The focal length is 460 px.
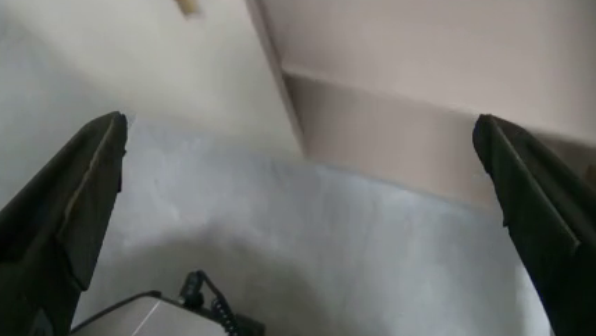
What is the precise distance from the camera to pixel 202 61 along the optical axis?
0.491 metres

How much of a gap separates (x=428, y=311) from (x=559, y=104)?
447 millimetres

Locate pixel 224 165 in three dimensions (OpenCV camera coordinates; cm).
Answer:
(-14.9, -0.5, 91.6)

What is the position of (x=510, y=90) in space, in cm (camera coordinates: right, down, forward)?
(22.4, -8.2, 49.2)

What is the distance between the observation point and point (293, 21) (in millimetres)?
556

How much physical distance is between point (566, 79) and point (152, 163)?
750 mm

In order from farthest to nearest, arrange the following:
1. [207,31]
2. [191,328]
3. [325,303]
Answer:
1. [325,303]
2. [191,328]
3. [207,31]

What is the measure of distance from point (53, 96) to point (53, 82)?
0.026 meters

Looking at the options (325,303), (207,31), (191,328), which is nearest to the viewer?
(207,31)

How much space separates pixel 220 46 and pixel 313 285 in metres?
0.536

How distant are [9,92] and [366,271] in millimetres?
656

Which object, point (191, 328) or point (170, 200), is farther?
point (170, 200)

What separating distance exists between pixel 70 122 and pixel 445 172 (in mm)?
649

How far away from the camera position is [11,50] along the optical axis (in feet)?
2.078

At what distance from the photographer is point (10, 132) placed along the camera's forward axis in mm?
682

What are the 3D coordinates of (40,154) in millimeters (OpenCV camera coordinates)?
(-439, -22, 754)

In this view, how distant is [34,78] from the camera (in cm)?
68.8

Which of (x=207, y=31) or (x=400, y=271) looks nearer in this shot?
(x=207, y=31)

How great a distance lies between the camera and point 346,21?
54.9 cm

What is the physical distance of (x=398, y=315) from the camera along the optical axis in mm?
808

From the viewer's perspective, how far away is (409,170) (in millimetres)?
765

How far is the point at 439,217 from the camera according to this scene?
0.831m

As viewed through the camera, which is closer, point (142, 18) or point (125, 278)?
point (142, 18)
